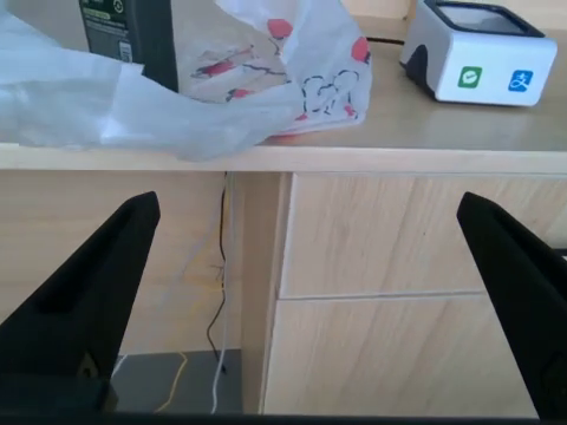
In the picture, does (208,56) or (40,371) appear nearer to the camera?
(40,371)

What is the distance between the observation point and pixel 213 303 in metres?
0.981

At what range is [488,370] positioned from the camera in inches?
18.64

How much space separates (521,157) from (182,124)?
0.801ft

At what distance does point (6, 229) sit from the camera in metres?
0.798

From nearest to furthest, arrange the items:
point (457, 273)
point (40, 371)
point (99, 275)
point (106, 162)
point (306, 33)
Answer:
point (40, 371)
point (99, 275)
point (106, 162)
point (306, 33)
point (457, 273)

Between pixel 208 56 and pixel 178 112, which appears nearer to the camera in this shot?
pixel 178 112

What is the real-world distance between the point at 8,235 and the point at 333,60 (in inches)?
32.65

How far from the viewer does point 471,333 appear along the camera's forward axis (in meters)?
0.422

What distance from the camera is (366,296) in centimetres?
36.3

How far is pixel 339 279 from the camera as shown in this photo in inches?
13.49

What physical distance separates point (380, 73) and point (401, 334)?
0.883 feet

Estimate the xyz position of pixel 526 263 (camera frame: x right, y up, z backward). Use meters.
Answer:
(0.061, -0.013, -0.096)

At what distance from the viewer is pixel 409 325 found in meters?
0.395

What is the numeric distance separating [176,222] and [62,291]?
75.9 centimetres

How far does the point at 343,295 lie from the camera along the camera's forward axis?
357mm

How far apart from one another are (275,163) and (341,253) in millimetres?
109

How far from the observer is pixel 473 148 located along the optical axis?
0.272 m

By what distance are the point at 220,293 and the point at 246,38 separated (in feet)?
2.241

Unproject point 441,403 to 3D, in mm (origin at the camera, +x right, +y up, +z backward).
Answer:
(215, -261, -517)

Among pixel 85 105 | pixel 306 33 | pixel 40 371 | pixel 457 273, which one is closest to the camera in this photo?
pixel 40 371

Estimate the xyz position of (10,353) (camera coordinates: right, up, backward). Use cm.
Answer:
(-4.9, -2.5, -6.7)

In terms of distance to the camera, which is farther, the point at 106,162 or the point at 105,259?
the point at 106,162
